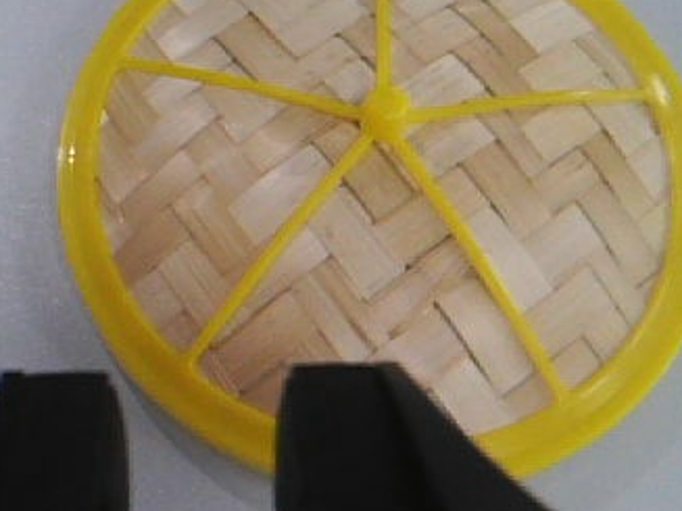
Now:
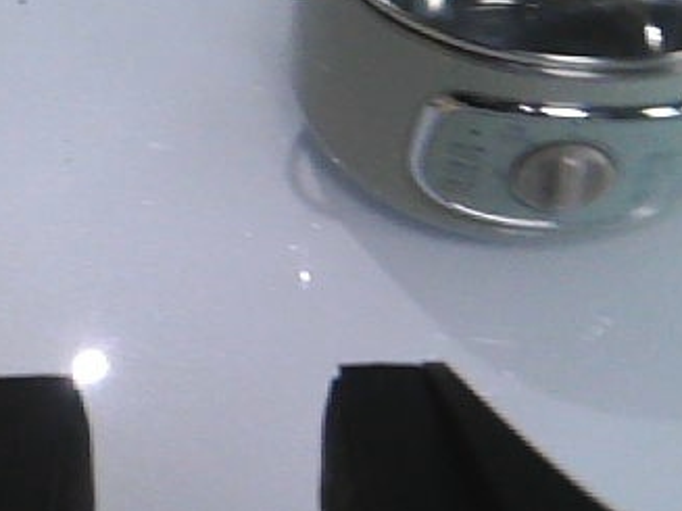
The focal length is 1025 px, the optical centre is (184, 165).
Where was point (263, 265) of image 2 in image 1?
out of view
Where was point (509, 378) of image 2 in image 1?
out of view
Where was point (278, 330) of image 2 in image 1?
out of view
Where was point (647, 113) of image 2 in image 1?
out of view
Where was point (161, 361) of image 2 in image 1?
out of view
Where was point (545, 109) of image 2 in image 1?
out of view
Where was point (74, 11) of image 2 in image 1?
out of view
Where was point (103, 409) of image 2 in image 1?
out of view
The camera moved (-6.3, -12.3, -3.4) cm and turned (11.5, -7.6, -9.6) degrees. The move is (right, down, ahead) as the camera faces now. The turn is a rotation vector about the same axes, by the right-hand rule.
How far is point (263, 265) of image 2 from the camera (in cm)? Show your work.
Same point in image 1: out of view, so can't triangulate
Depth ~ 52.6 cm
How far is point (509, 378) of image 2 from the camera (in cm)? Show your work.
Same point in image 1: out of view, so can't triangulate
Depth ~ 47.9 cm
